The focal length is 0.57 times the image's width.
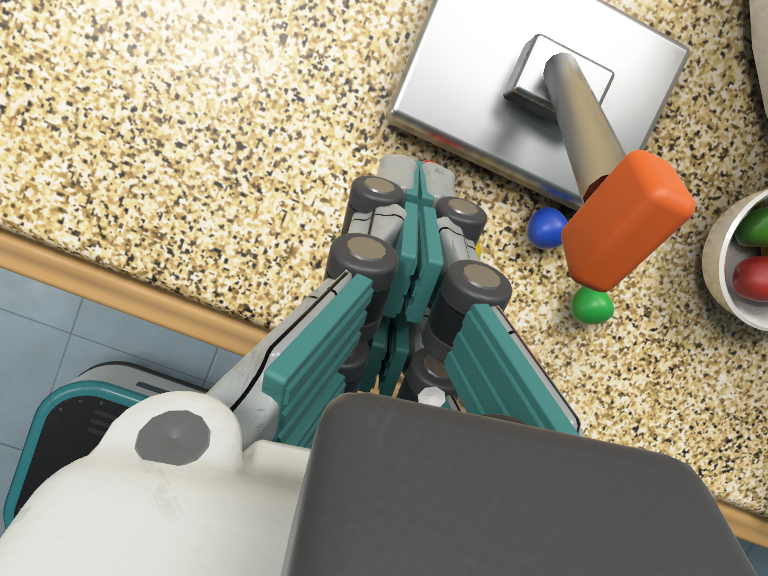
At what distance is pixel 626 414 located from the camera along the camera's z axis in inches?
11.86

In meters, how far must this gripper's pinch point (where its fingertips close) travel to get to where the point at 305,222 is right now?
0.13

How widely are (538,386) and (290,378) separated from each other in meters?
0.04

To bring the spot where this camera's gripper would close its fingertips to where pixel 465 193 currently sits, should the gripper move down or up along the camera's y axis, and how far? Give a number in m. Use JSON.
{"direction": "up", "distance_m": 0.042}

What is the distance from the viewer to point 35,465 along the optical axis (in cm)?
99.0

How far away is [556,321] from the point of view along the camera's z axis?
0.29 m

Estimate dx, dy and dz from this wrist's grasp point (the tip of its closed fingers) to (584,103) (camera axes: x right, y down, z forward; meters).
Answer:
(0.069, -0.054, 0.017)

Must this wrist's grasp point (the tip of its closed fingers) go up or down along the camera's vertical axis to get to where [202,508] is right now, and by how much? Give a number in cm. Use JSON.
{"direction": "down", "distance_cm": 3.6}

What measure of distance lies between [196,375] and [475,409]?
123.2 cm

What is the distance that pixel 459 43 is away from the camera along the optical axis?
231mm

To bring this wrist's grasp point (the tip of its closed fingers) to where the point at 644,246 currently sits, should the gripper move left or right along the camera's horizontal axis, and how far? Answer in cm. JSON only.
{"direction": "right", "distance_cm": 6.1}

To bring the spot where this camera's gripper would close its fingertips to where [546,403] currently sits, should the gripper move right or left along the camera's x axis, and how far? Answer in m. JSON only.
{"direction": "right", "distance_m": 0.021}

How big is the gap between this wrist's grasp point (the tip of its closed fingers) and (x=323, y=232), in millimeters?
123

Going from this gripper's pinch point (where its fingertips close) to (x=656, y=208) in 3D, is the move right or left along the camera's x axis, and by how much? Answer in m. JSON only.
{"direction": "right", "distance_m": 0.059}

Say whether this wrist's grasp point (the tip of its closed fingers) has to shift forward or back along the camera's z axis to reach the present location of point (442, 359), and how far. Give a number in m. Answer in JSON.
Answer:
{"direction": "back", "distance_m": 0.047}

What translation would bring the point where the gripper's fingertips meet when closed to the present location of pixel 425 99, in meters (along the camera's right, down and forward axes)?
(0.016, -0.084, 0.086)

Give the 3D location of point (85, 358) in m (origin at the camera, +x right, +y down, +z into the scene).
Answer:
(-0.766, 0.181, 1.157)

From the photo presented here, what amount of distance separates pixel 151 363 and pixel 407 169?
4.019 feet

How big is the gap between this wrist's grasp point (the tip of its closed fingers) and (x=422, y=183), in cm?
2.4

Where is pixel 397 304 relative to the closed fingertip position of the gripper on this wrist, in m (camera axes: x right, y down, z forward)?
(-0.002, 0.018, -0.042)
